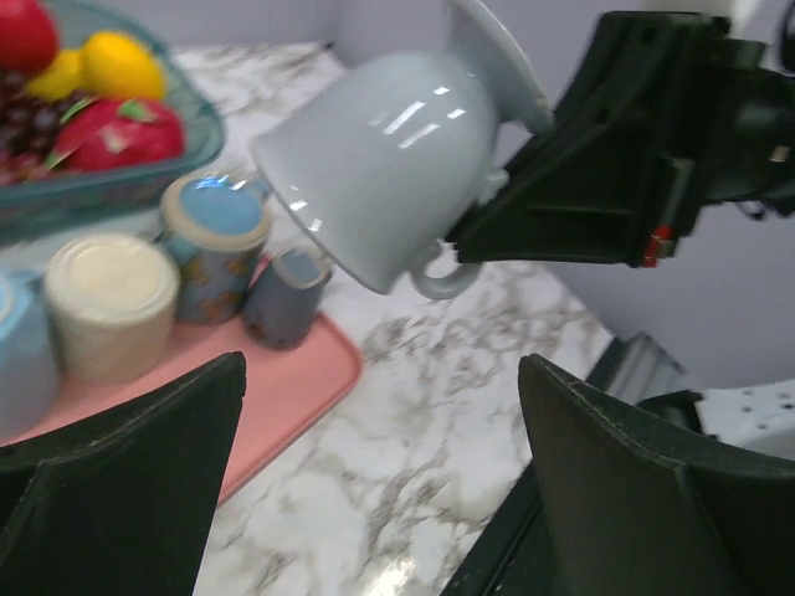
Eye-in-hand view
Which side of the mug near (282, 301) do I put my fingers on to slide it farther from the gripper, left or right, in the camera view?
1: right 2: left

1

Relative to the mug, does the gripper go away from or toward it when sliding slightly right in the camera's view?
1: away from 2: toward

1

